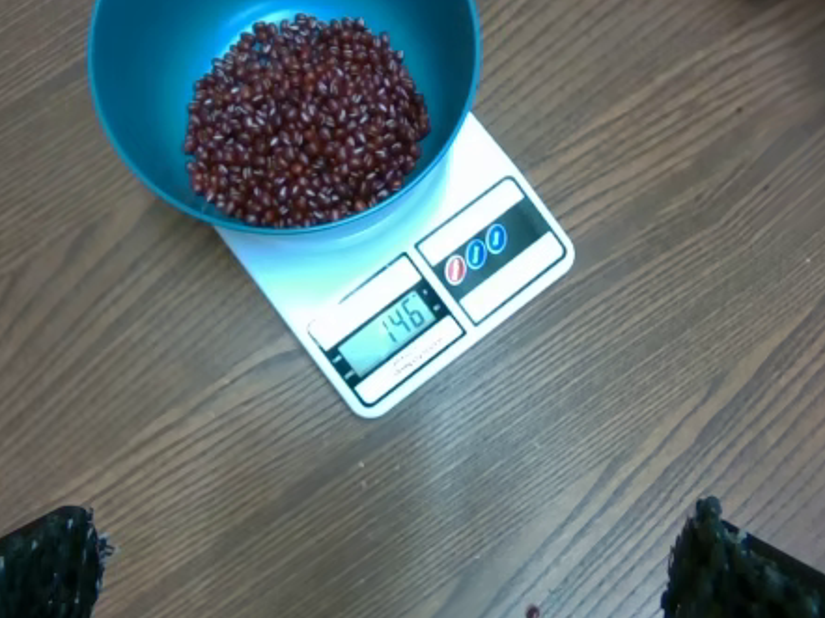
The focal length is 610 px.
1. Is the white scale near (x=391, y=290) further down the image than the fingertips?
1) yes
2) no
2
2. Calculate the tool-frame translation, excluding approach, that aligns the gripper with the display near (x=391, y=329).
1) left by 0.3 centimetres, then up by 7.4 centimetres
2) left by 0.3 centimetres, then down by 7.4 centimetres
2
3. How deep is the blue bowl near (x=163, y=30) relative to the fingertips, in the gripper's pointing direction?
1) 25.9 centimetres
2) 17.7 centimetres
1
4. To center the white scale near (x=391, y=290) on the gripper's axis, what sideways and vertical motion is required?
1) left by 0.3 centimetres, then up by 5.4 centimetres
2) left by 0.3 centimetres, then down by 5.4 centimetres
2
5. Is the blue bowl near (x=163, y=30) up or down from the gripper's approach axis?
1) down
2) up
2
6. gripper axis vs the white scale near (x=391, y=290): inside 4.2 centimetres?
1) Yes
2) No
2
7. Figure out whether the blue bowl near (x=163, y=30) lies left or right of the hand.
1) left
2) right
1
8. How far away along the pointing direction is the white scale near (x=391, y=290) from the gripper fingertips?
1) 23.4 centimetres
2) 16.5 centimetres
1
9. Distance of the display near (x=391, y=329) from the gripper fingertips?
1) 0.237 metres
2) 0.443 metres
1
